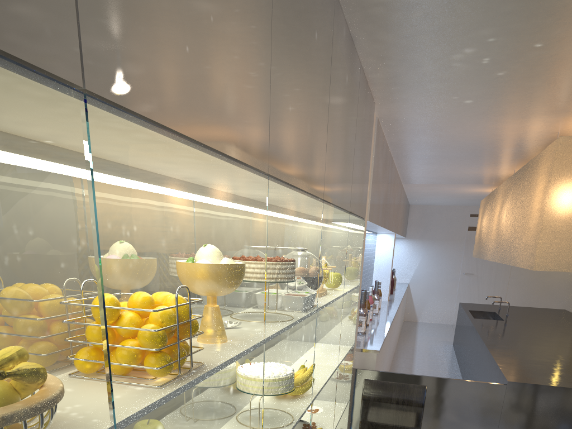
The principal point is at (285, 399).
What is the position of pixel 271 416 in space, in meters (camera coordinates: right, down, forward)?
(-0.02, 0.03, 0.74)

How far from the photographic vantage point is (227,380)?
537mm

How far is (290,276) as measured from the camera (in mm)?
741

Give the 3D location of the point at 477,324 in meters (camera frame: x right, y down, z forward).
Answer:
(1.18, -0.46, 2.83)

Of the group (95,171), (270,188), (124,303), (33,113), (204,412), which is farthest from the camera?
(270,188)

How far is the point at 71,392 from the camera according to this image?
290 millimetres

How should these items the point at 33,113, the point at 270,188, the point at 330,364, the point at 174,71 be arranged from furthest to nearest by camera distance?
1. the point at 330,364
2. the point at 270,188
3. the point at 174,71
4. the point at 33,113

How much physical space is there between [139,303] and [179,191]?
0.11m

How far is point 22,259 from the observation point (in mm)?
242

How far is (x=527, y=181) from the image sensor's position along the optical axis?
189 cm

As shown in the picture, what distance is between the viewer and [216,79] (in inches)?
16.6

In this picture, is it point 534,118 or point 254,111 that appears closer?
point 254,111

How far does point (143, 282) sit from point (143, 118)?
12 cm

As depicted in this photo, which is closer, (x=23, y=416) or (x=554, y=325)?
(x=23, y=416)

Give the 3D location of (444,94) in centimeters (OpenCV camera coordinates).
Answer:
(45, -87, 131)

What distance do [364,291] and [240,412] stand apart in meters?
1.62

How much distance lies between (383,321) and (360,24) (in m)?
1.66

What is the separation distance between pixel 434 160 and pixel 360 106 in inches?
52.6

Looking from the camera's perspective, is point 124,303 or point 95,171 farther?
point 124,303

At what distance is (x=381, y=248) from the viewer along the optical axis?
329cm

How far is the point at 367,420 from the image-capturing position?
148 cm

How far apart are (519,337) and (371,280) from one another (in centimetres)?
115

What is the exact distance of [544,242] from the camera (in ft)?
5.17
